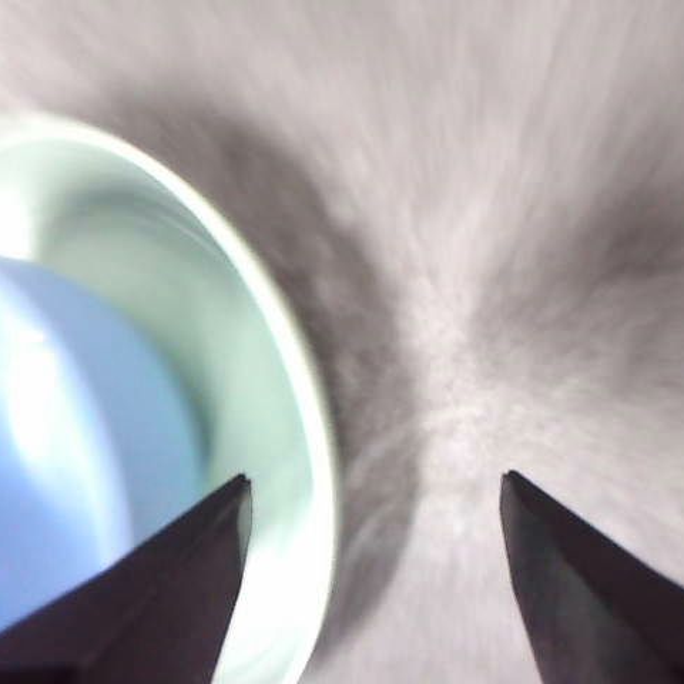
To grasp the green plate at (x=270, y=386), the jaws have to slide left.
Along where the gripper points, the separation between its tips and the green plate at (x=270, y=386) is two inches.
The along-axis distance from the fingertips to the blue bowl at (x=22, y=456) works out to three inches.
